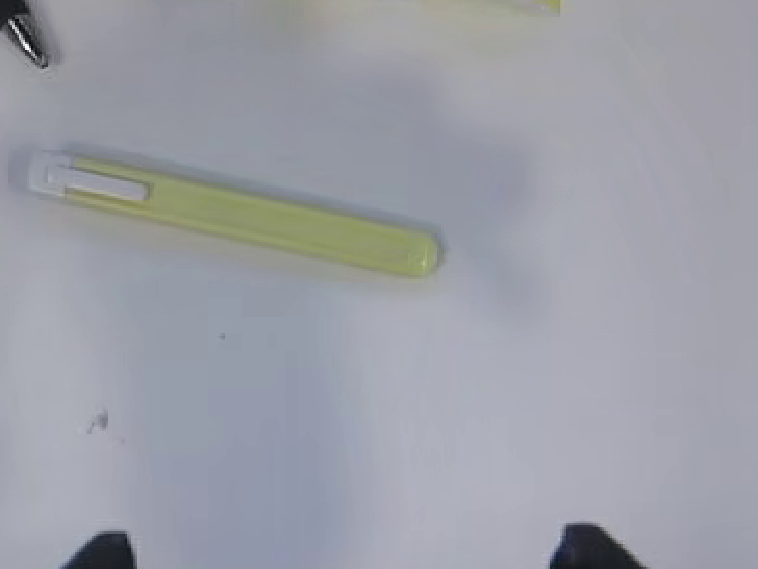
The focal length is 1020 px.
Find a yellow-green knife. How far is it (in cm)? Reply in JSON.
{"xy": [163, 196], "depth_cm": 31.4}
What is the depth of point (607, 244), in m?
0.316
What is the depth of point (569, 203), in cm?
31.6
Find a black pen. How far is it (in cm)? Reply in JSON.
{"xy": [15, 7], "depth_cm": 31.7}
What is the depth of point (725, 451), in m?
0.316
